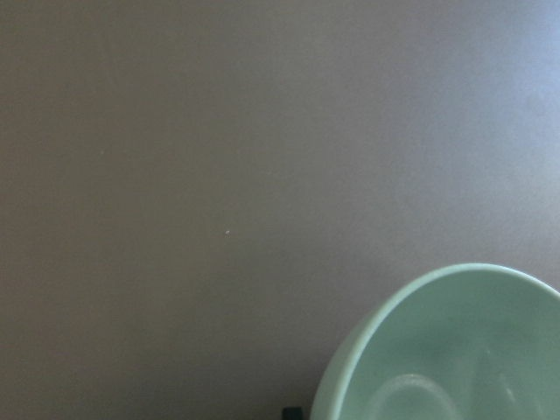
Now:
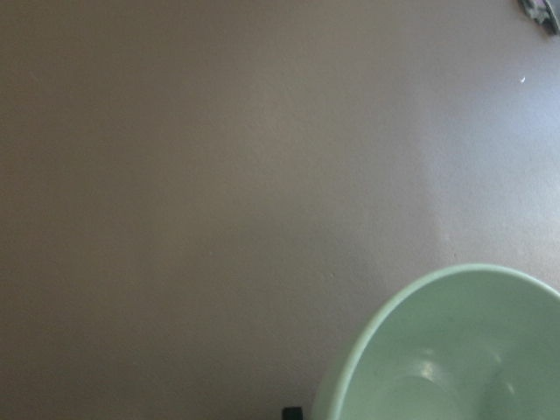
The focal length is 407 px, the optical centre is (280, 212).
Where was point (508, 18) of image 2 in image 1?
out of view
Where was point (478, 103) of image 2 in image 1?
out of view
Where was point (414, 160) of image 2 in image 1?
out of view
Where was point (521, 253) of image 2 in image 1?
out of view
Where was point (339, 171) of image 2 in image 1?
out of view
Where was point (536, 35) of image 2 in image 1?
out of view
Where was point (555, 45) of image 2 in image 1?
out of view
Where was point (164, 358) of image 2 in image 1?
out of view
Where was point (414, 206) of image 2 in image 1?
out of view
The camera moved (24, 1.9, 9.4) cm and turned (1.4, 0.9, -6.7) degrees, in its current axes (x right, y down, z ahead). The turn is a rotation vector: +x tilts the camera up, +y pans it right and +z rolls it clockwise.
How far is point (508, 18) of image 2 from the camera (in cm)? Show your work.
Same point in image 1: out of view, so can't triangulate
Estimated depth ≈ 36.1 cm
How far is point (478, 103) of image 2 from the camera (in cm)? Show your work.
Same point in image 1: out of view, so can't triangulate
Estimated depth ≈ 31.2 cm
